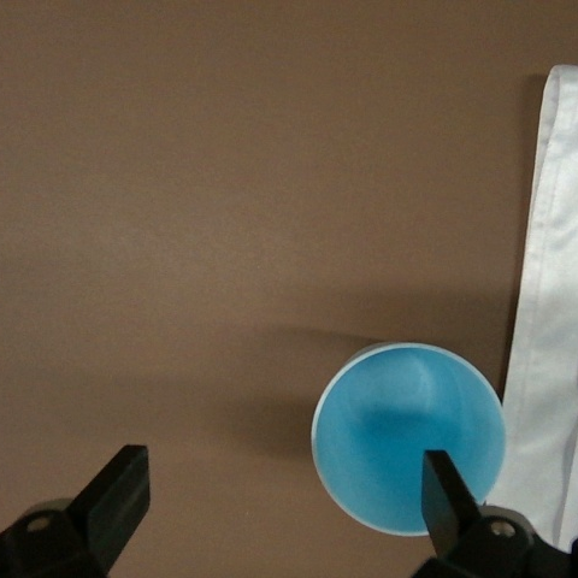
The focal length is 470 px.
### Is 6 in of forward travel too little to carry the fingertips to the point where they line up with the blue cup?
nope

### On which side of the blue cup do the gripper's jaws appear in the photo, left or right?
left

